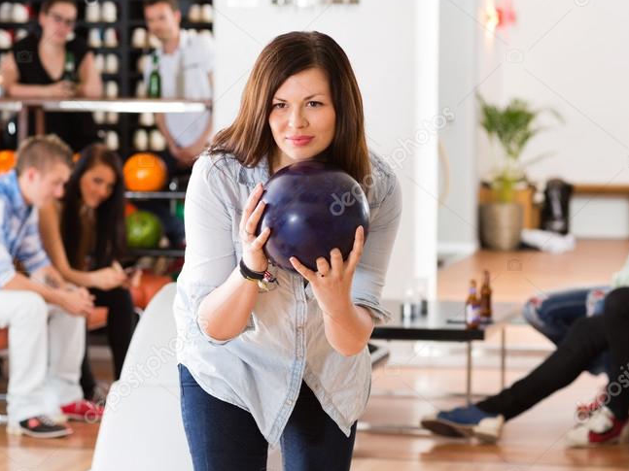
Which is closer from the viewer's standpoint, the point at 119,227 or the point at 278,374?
the point at 278,374

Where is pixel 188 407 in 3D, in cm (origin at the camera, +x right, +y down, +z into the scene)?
(-20, 28, 224)

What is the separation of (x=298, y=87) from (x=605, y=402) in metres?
3.21

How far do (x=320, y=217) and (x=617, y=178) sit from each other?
1182 cm

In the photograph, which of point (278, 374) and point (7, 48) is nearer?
point (278, 374)

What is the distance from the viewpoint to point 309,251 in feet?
6.70

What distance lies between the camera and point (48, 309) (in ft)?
17.9

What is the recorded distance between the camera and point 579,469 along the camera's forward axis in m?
4.70

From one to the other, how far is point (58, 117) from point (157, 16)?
814 millimetres

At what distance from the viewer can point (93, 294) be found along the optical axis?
232 inches

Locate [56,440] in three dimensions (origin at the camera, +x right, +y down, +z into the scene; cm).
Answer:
(-94, 75, 512)

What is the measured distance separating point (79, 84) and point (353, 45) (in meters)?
1.47

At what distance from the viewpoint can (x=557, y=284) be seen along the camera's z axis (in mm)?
9595

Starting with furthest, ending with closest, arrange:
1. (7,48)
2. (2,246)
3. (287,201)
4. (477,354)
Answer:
(7,48) > (477,354) > (2,246) > (287,201)

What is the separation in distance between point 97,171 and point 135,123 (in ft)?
15.5

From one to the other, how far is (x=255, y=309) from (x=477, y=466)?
2.71 metres

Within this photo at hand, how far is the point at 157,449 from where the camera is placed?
3348 mm

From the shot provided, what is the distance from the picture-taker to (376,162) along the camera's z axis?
2300 millimetres

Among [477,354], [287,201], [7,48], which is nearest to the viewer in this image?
[287,201]

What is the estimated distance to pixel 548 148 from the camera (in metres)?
13.5

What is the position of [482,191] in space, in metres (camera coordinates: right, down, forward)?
(1.55, -0.40, 12.80)

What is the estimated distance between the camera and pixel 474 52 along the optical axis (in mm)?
11946

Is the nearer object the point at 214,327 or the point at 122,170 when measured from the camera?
the point at 214,327
